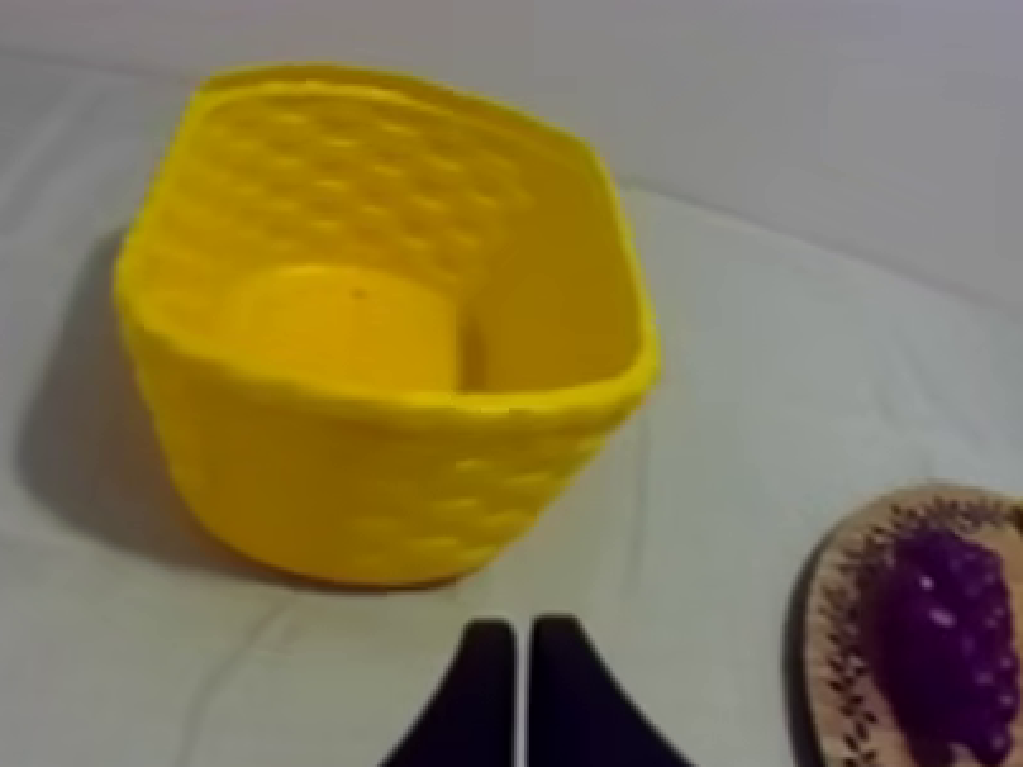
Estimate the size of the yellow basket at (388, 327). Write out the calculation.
True size ≈ 18.4 cm
Edge pixels: (125, 249), (627, 416)
Apparent size = √((627 − 125)² + (416 − 249)²) = 529 px
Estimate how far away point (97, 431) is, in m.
0.405
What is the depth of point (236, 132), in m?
0.421
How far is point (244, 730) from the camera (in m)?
0.329
